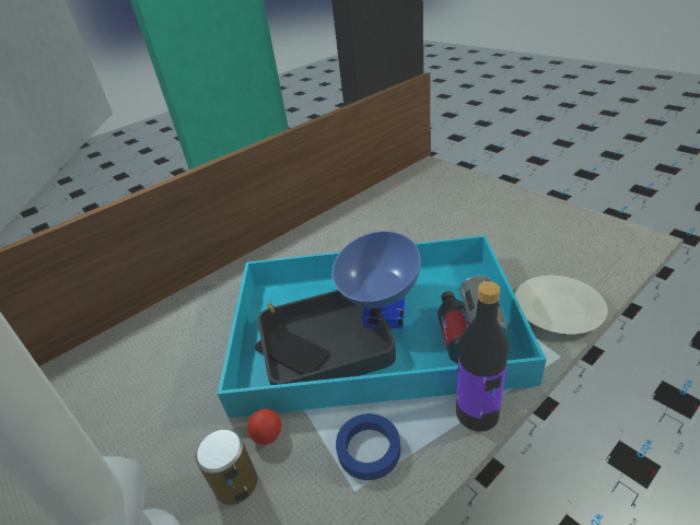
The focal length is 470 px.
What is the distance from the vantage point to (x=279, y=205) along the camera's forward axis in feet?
4.414

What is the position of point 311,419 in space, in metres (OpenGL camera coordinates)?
(-0.073, -0.295, -0.881)

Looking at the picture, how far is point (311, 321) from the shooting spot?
108.4 centimetres

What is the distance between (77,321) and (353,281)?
64.8 centimetres

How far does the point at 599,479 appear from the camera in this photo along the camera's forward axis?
144.5 centimetres

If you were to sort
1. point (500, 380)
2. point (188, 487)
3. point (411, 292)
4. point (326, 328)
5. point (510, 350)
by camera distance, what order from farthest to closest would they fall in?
point (411, 292) > point (326, 328) > point (510, 350) > point (188, 487) > point (500, 380)

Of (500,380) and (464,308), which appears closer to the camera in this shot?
(500,380)

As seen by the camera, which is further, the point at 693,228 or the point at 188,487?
the point at 693,228

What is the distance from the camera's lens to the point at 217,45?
2.416 meters

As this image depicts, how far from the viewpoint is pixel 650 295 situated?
2.036 metres

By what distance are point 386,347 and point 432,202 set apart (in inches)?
23.98

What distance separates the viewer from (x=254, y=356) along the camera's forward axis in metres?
1.021

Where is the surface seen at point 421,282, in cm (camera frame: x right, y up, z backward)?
(17.6, -5.0, -115.3)

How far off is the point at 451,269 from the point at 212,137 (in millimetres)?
1886

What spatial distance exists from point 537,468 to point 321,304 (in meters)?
0.953

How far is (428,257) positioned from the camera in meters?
1.185

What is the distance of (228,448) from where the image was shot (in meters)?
0.728
